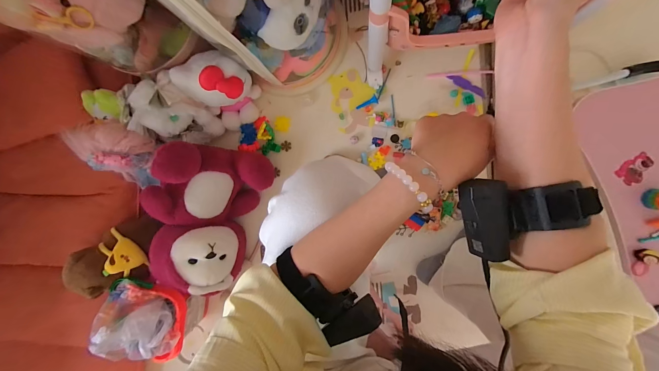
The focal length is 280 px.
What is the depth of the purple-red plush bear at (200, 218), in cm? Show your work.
Opposite edges: (206, 145), (206, 295)
True size ≈ 35.8 cm
Size in the image = 295 - 145 = 150 px
Depth = focal length × true size / size in the image = 280 × 35.8 / 150 = 66.8 cm
